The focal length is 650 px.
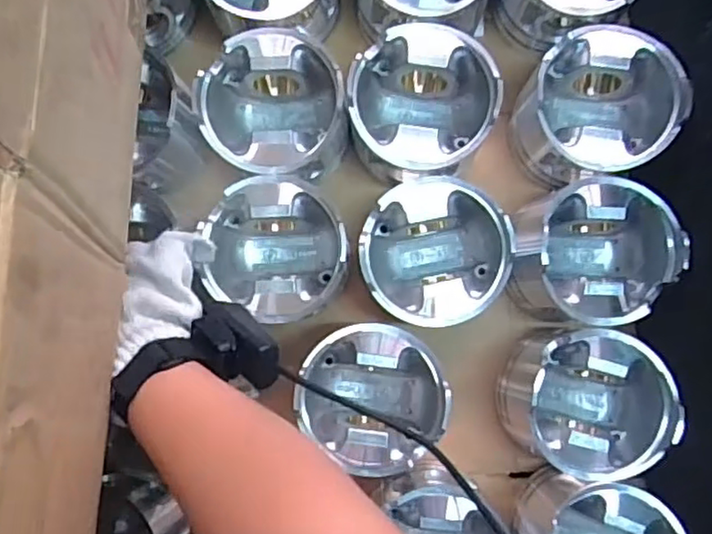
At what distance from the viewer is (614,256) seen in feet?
1.793

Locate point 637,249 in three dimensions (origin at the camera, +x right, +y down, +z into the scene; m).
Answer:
(0.227, -0.014, 0.526)

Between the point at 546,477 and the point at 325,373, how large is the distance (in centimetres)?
20.5

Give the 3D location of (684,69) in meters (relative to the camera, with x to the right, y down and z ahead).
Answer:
(0.244, -0.147, 0.489)

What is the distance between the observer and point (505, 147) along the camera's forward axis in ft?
1.912

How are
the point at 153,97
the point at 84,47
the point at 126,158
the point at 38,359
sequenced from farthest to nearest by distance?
the point at 153,97
the point at 126,158
the point at 84,47
the point at 38,359

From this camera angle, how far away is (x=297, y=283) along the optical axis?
0.497 meters

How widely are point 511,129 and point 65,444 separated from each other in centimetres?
43.6

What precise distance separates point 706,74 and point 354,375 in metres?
0.342

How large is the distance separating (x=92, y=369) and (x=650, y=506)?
404 millimetres

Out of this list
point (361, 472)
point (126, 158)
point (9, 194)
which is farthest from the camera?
point (361, 472)

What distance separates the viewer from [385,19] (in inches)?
20.82

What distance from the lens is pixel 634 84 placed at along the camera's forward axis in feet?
1.755

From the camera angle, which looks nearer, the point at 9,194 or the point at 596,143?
the point at 9,194

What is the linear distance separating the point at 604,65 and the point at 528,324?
0.711ft

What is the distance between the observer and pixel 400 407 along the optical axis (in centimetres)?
53.6

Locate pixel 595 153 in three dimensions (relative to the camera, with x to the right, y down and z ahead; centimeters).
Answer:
(18.1, -8.6, 49.6)

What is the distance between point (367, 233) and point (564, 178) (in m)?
0.171

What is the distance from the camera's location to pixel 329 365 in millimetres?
523

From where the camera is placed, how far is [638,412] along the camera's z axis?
511mm

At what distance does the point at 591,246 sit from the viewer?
1.796ft

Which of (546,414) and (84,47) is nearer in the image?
(84,47)

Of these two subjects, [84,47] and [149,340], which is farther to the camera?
[149,340]
